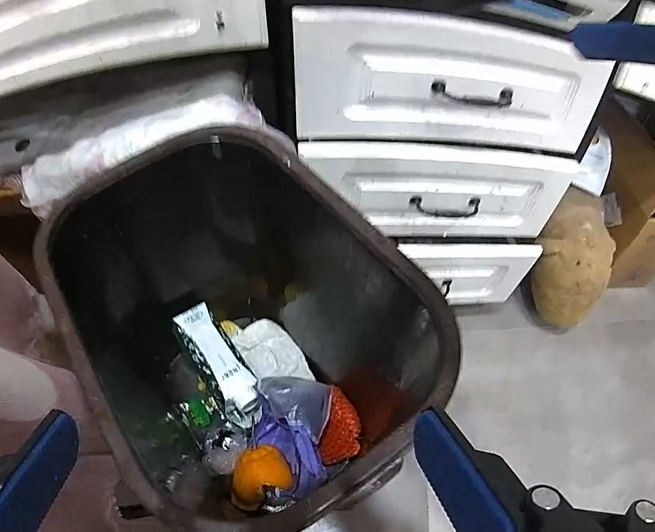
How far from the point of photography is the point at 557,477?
676 millimetres

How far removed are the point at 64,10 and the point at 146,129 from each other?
0.582 ft

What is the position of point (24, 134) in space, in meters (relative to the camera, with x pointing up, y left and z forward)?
(0.227, 0.474, 0.523)

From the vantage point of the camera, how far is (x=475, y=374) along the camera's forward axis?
2.609 ft

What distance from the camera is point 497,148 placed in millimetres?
540

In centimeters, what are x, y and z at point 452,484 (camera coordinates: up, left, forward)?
(-5.1, -3.2, 8.8)

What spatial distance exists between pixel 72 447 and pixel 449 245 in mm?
635

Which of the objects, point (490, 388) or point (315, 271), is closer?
point (315, 271)

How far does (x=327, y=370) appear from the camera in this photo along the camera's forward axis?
0.46m

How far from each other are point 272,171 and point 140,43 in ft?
0.70

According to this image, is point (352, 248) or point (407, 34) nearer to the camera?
point (352, 248)

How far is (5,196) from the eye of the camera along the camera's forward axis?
497mm

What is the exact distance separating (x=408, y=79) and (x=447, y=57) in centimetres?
5.5

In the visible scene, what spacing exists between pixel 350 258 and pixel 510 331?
2.266 feet

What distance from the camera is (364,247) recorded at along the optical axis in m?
0.28

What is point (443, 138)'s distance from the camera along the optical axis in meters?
0.52

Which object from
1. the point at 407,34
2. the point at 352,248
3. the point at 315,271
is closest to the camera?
the point at 352,248

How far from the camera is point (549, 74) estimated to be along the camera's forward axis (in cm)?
43.9

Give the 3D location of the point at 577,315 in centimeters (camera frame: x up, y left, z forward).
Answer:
(-9.4, -54.9, 78.7)

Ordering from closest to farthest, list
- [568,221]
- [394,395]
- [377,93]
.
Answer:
[394,395]
[377,93]
[568,221]

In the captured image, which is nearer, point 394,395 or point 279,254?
point 394,395

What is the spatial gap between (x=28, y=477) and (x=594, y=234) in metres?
0.91

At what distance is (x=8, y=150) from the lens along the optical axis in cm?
50.8
